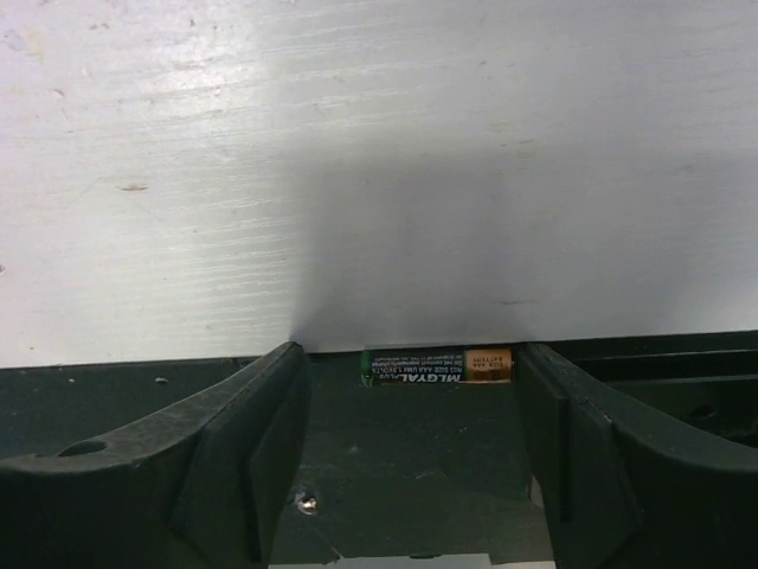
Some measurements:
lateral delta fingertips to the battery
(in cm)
Right 0.8 centimeters
